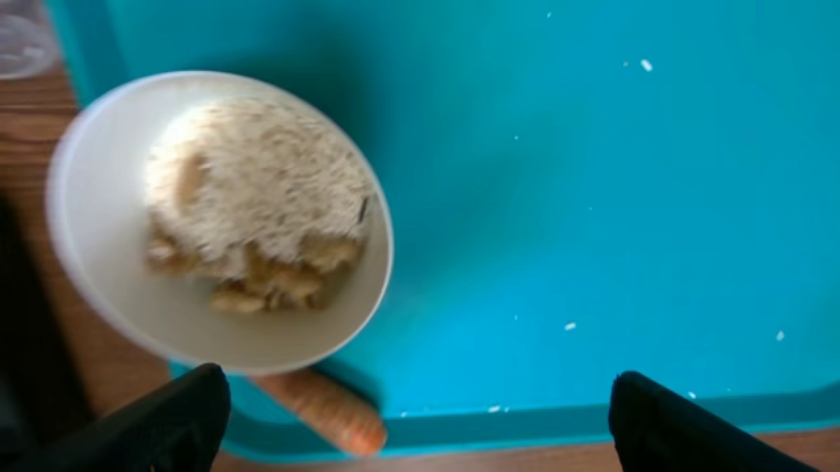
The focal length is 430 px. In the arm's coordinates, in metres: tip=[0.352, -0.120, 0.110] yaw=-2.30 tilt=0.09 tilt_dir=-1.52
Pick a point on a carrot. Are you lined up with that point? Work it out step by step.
Carrot: at (328, 407)
Going straight down, the gripper lands at: (405, 212)
Error right in the image ≈ -0.041 m
Error up in the image ≈ -0.100 m
Image right, in the arm's axes = (cos(yaw), sin(yaw)) = (cos(-2.30), sin(-2.30)) = (-0.666, -0.746)
Image up, in the arm's axes = (-sin(yaw), cos(yaw)) = (0.746, -0.666)
Move = error right × image right + error up × image up = -0.041 × (-0.666, -0.746) + (-0.100) × (0.746, -0.666) = (-0.047, 0.097) m
New position = tip + move = (0.352, -0.120) + (-0.047, 0.097) = (0.305, -0.023) m
Length of the move = √((-0.047)² + 0.097²) = 0.108 m
Lined up (within 0.02 m)? 0.108 ≥ 0.02, so no
